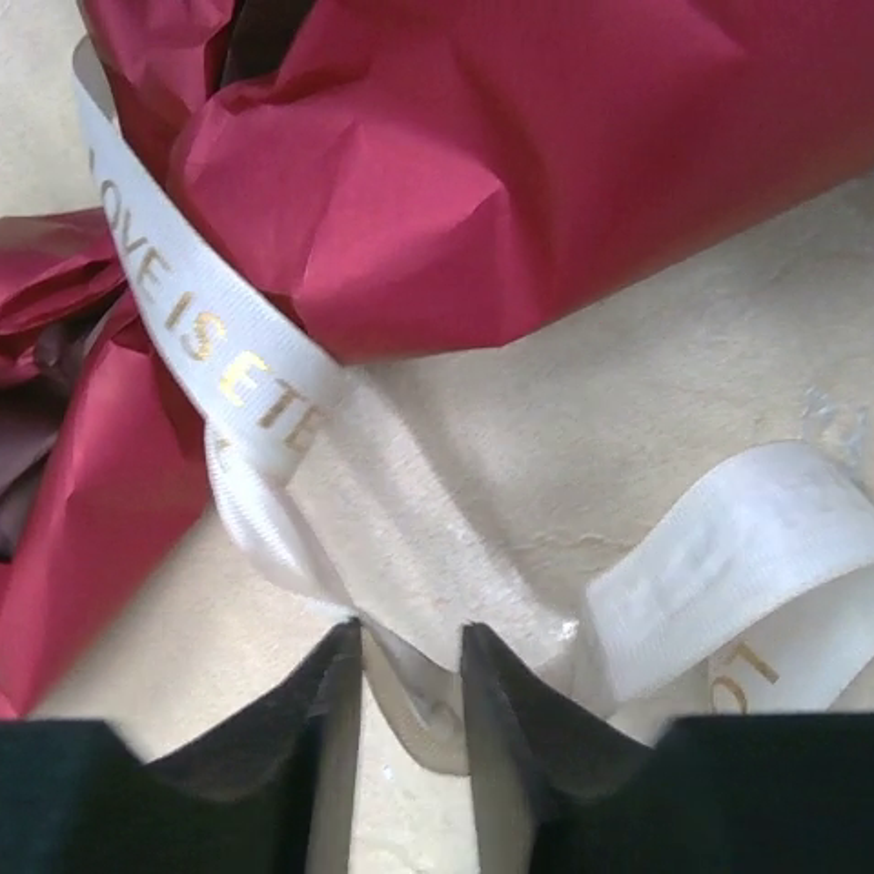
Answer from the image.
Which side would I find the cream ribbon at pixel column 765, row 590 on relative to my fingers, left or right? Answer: right
